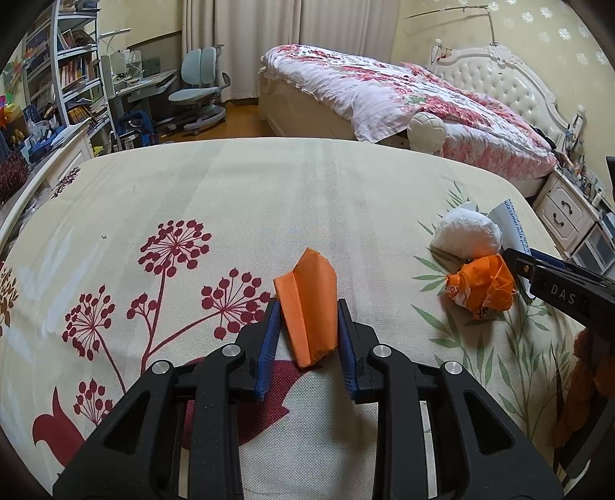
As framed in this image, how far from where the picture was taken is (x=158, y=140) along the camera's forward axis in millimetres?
1466

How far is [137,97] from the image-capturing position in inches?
46.39

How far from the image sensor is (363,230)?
6.68 inches

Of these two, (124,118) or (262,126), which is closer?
(124,118)

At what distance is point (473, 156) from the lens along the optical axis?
0.590m

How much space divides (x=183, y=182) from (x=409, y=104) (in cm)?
56.2

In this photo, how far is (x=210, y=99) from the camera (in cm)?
184.0

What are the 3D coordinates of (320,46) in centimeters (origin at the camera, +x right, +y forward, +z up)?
(14.0, 197.9, 230.8)

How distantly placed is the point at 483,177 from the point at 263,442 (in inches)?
15.36

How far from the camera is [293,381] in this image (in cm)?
10.1

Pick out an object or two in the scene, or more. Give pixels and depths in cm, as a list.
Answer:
- wrapper (482, 289): 10.3 cm
- folded orange paper (308, 292): 11.4 cm
- floral tablecloth (269, 192): 19.2 cm
- tissue ball (467, 235): 13.8 cm

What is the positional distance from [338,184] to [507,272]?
154mm

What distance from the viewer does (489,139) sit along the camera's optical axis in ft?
1.886

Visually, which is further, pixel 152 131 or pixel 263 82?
pixel 263 82

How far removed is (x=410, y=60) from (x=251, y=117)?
2266 mm

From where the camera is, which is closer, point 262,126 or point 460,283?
point 460,283

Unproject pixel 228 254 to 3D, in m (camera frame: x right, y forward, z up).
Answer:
(-0.052, 0.148, -0.004)

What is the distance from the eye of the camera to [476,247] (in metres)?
0.135
